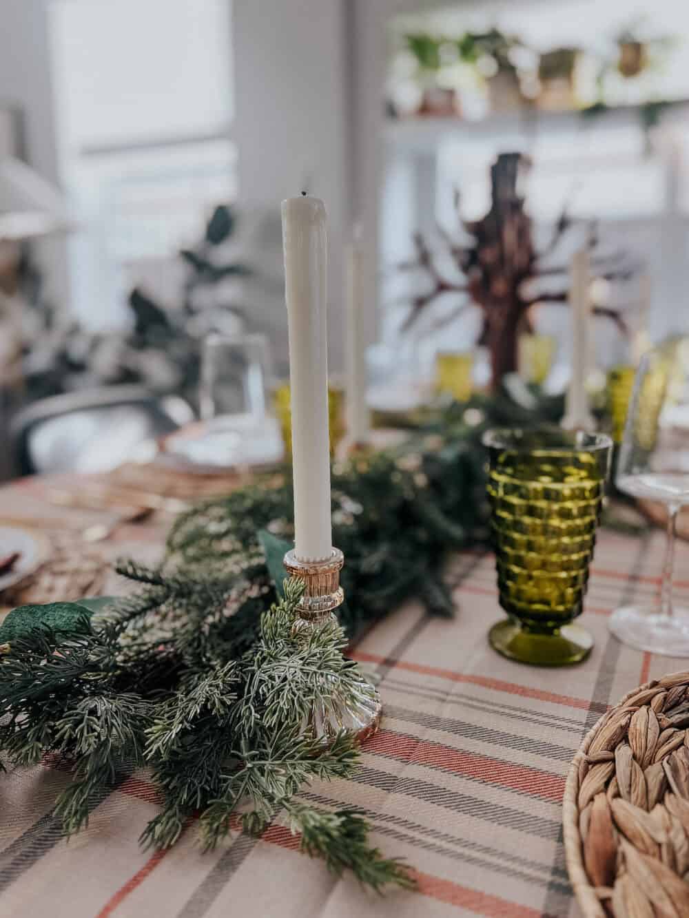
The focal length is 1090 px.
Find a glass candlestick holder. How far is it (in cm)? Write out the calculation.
Pixel: (335, 693)
Opposite edges: (311, 561), (358, 741)
Size in pixels = √((358 - 311)² + (741 - 561)²) = 186 px
True size ≈ 10.3 cm
Distance = focal length · true size / size in pixels = 1090 · 10.3 / 186 = 60.4 cm
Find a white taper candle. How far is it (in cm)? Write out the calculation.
Pixel: (310, 370)
Opposite edges: (304, 196), (313, 560)
Size in pixels = √((313 - 304)² + (560 - 196)²) = 364 px
True size ≈ 19.2 cm
Distance = focal length · true size / size in pixels = 1090 · 19.2 / 364 = 57.5 cm
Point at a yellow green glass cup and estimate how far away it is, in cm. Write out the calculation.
Pixel: (544, 537)
Opposite edges: (539, 664), (548, 429)
Size in pixels = √((548 - 539)² + (664 - 429)²) = 235 px
True size ≈ 15.3 cm
Distance = focal length · true size / size in pixels = 1090 · 15.3 / 235 = 71.0 cm
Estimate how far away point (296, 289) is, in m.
0.563
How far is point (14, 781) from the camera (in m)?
0.592
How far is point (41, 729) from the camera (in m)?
0.568
